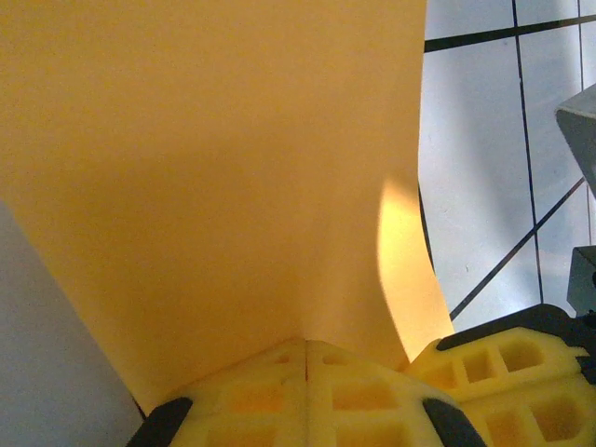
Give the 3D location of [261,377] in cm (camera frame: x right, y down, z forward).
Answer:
(-0.7, 3.0, 7.2)

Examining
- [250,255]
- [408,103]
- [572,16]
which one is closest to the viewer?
[250,255]

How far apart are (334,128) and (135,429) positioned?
0.082m

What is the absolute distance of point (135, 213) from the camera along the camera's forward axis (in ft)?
0.232

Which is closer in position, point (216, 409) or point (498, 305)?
point (216, 409)

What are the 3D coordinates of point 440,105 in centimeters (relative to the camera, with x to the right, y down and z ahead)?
(5.2, -4.4, 13.3)

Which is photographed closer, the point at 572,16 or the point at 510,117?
the point at 510,117

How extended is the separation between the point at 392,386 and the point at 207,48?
0.249 ft

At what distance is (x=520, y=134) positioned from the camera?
0.179 meters

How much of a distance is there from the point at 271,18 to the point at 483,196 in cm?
11.8

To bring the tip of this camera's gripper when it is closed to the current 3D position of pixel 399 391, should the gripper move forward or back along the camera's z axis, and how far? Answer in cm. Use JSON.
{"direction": "back", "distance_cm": 2.7}

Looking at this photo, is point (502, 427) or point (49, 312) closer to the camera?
point (49, 312)

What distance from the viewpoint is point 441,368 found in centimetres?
11.2

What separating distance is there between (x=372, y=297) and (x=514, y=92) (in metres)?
0.132

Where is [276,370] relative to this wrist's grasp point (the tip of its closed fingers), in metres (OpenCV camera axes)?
(-0.006, -0.005, -0.019)

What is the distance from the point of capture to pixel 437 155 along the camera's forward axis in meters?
0.133

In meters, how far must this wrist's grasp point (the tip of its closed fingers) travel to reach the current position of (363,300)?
0.027

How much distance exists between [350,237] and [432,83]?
2.64 inches

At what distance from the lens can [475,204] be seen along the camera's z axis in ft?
0.502

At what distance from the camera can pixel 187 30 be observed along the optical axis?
74mm

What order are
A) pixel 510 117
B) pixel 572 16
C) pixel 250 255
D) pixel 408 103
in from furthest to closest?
pixel 572 16 → pixel 510 117 → pixel 408 103 → pixel 250 255

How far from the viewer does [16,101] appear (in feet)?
0.194

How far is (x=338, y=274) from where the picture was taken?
0.334 ft

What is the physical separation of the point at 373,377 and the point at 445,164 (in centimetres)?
9.3

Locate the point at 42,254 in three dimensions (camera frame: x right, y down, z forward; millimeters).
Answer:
(-43, 5, 62)

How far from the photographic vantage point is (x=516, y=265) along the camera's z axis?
0.184 m

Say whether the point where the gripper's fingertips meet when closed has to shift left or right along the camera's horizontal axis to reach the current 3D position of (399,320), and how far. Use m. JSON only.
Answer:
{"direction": "right", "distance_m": 0.033}
